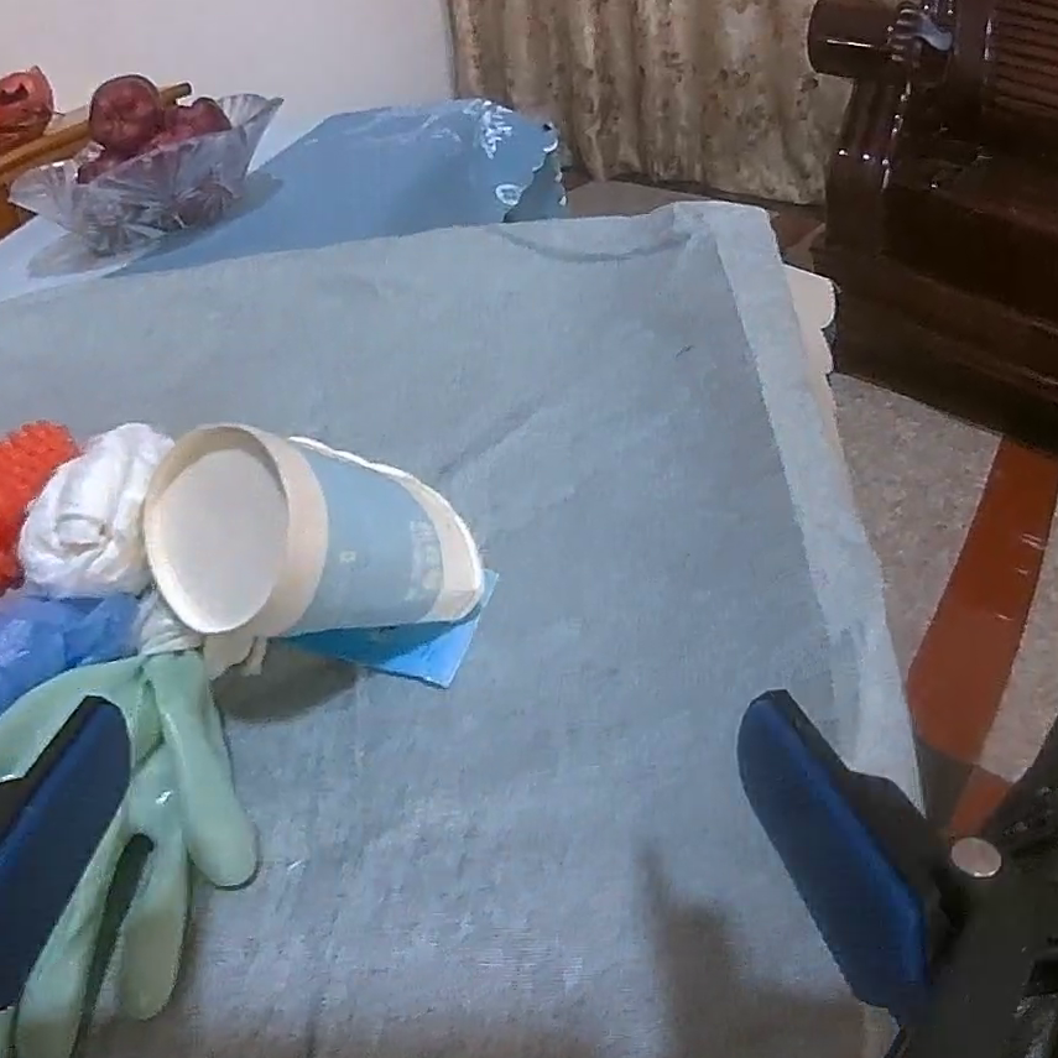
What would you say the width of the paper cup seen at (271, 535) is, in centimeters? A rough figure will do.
5cm.

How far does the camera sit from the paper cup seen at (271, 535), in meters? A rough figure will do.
0.17m.

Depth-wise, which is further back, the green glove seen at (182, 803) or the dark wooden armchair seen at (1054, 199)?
The dark wooden armchair.

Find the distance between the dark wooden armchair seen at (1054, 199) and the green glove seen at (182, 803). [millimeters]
1345mm.

